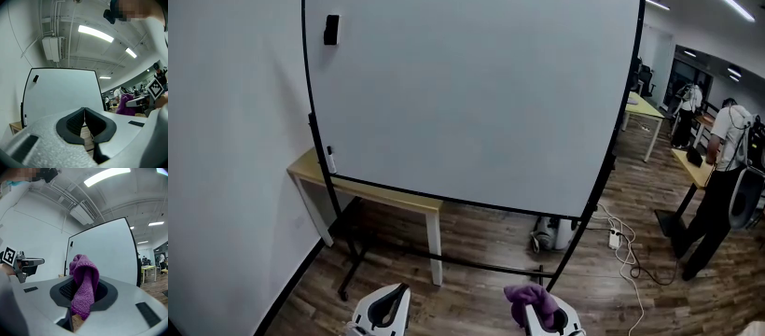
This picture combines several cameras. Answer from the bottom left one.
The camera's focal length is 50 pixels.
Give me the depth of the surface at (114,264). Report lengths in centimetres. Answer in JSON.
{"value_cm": 47.7}

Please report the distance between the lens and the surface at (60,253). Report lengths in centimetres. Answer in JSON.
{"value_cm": 139.4}

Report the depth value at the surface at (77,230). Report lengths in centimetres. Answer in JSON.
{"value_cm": 209.1}

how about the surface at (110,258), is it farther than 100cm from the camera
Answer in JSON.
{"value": false}

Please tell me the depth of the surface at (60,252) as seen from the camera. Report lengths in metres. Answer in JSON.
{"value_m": 1.387}

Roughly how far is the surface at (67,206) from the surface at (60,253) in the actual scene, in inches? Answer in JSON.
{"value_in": 73.4}

